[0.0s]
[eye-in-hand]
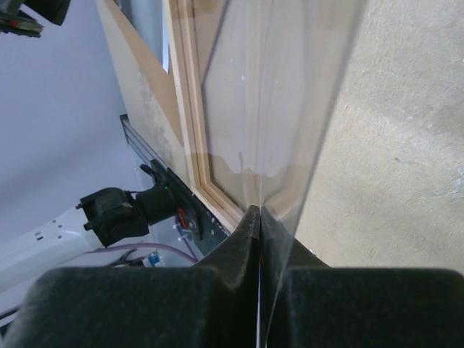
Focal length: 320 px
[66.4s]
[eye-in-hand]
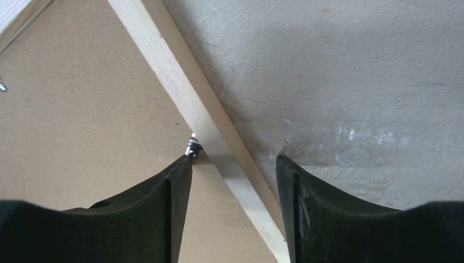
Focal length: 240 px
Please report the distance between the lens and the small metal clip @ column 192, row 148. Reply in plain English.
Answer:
The depth is 14.8 cm.
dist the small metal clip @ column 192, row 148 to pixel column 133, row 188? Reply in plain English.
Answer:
My estimate is 5.9 cm.
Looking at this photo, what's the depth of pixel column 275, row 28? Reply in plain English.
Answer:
Pixel column 275, row 28 sits about 11.6 cm away.
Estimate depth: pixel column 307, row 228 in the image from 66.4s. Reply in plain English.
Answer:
Close to 8.5 cm.
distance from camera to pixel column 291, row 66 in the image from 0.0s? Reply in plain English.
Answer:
Pixel column 291, row 66 in the image from 0.0s sits about 20.9 cm away.
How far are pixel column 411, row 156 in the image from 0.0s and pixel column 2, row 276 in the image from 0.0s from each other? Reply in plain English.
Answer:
That's roughly 53.9 cm.
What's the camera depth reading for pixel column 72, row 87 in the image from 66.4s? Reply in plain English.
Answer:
It's 14.6 cm away.
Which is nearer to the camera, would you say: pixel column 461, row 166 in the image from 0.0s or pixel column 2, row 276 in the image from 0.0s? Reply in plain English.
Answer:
Going with pixel column 461, row 166 in the image from 0.0s.
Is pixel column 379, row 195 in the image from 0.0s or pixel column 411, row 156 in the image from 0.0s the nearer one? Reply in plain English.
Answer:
Looks like pixel column 411, row 156 in the image from 0.0s.
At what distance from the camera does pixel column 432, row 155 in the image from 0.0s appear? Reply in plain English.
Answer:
14.9 cm.
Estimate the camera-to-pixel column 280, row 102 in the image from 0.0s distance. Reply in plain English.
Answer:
Around 23.3 cm.
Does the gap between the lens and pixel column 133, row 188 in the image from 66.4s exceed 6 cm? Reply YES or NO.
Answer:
YES
